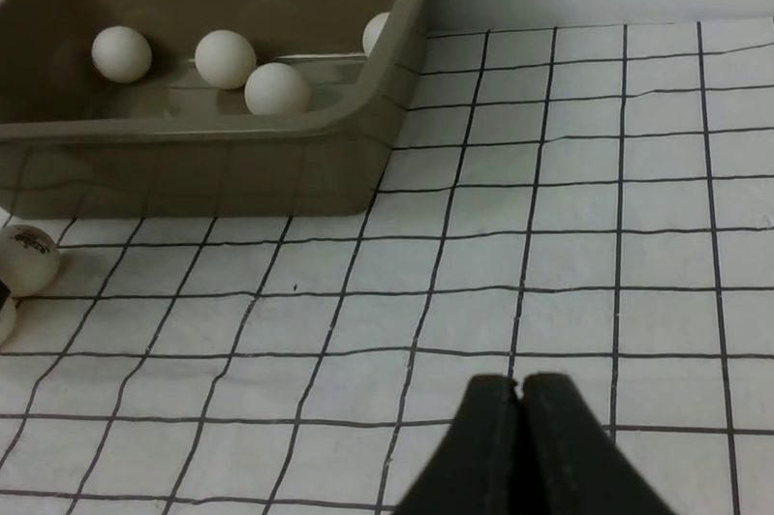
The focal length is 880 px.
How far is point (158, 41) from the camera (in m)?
0.652
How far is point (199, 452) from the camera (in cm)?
40.1
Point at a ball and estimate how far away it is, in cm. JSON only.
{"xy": [120, 45], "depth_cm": 62.5}
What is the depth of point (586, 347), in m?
0.407
